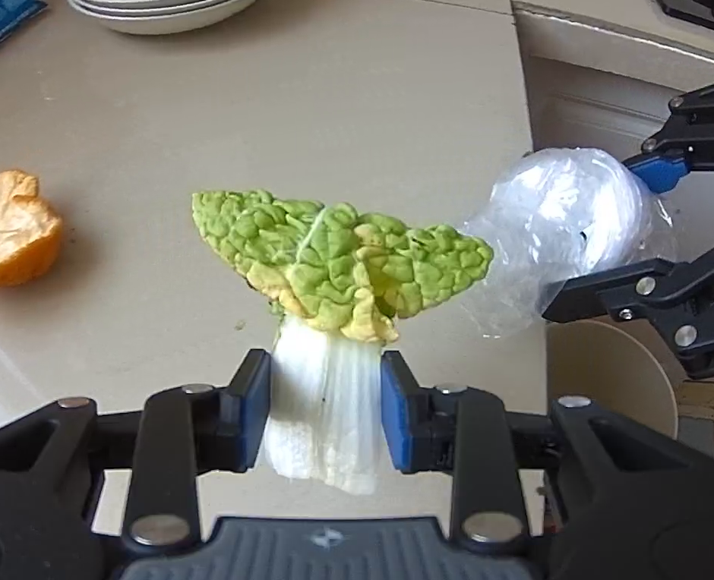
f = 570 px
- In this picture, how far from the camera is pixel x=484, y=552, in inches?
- 2.4 inches.
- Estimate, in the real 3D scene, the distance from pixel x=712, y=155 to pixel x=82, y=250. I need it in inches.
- 11.6 inches.
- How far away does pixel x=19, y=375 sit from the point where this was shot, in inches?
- 8.8 inches.
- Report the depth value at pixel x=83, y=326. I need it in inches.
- 9.5 inches.
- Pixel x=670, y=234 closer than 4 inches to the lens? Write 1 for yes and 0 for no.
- 0
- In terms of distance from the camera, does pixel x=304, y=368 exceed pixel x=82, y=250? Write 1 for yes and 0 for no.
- 0
